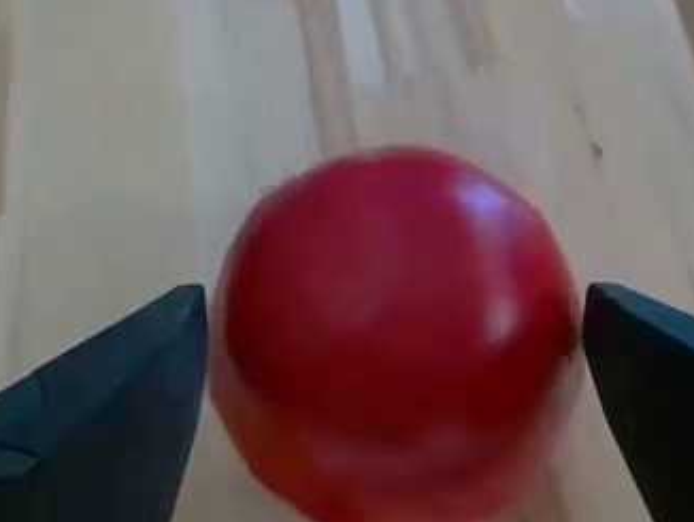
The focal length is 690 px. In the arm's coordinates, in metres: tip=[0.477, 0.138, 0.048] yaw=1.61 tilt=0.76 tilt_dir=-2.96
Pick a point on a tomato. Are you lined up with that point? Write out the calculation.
Tomato: pixel (392, 333)
Spot straight below the gripper: (409, 314)
Offset right in the picture ≈ -0.003 m
Offset up in the picture ≈ -0.004 m
Picture right, in the arm's axes = (cos(yaw), sin(yaw)) = (cos(1.61), sin(1.61)) = (-0.039, 0.999)
Picture up, in the arm's axes = (-sin(yaw), cos(yaw)) = (-0.999, -0.039)
Move = offset right × picture right + offset up × picture up = -0.003 × (-0.039, 0.999) + (-0.004) × (-0.999, -0.039) = (0.004, -0.003) m
Target = tip + move = (0.477, 0.138) + (0.004, -0.003) = (0.481, 0.135) m
Length of the move = √(0.004² + (-0.003)²) = 0.005 m
Lined up (within 0.02 m)? 0.005 < 0.02, so yes
